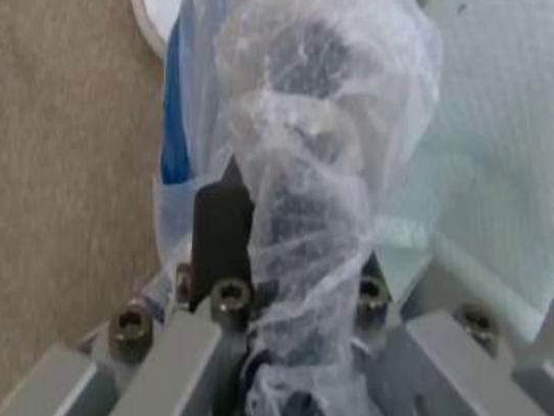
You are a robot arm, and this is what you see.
depth from camera for the spot at (219, 279)
A) 0.109 meters B) 0.195 meters C) 0.061 meters
A)
I want to know how far the spot at (476, 98) is from the camera.
A) 0.095 meters B) 0.592 meters C) 0.321 meters D) 0.175 meters
D)
how about the spot at (519, 43), is it farther than 0.07 meters from the camera
A) Yes B) No
A)
The spot at (399, 70) is less than 0.3 meters from camera, true?
A) No B) Yes
B)
Tell me the distance from the viewpoint to the spot at (221, 212).
A) 0.071 meters B) 0.116 meters
B)
